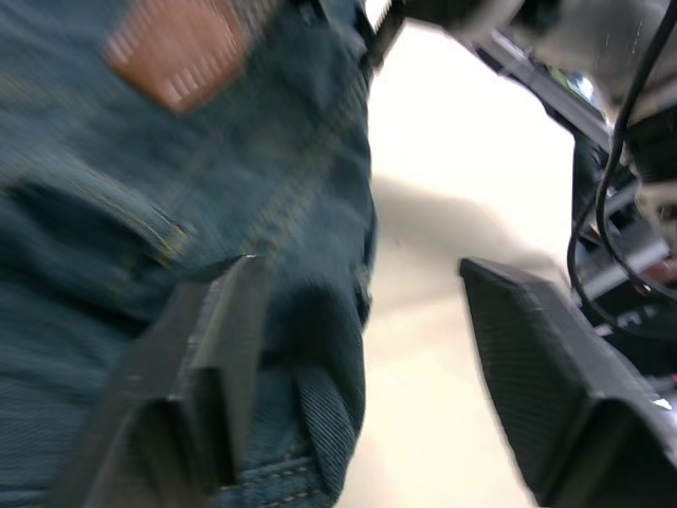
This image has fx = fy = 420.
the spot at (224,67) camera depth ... 13.9 cm
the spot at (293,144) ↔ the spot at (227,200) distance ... 5.5 cm
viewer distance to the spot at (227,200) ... 15.2 cm
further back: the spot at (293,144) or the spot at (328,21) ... the spot at (328,21)
